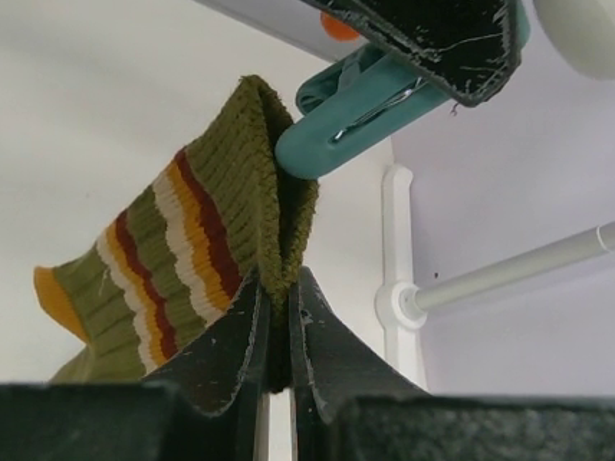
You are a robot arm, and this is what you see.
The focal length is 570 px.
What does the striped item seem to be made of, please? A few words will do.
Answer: Ribbed knitted fabric
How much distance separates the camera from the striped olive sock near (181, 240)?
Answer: approximately 174 millimetres
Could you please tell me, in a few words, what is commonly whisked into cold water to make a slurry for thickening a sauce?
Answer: Cornstarch (cornflour)
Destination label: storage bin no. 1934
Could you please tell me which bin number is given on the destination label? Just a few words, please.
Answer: Bin no. 1934
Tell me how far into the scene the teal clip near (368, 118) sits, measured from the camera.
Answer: approximately 119 millimetres
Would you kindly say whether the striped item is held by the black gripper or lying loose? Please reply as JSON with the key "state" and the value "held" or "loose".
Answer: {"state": "held"}
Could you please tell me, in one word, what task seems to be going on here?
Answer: Hanging
